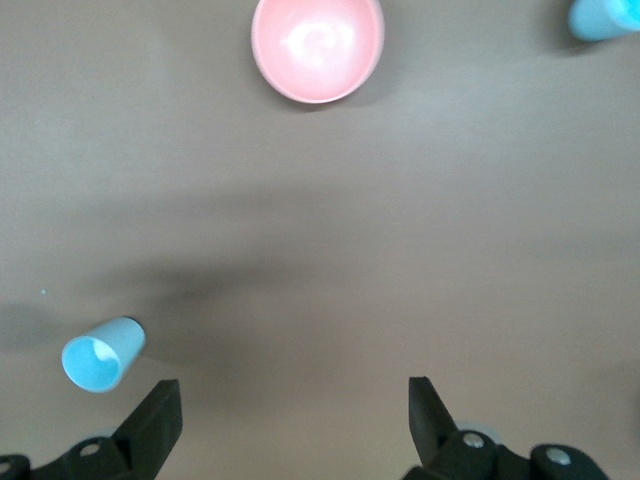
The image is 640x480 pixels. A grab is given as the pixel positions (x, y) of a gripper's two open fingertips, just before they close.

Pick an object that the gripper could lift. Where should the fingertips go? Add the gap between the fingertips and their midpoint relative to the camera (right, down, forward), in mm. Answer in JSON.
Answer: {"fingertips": [[78, 330], [128, 379]], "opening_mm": 90, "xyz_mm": [-285, 148, 500]}

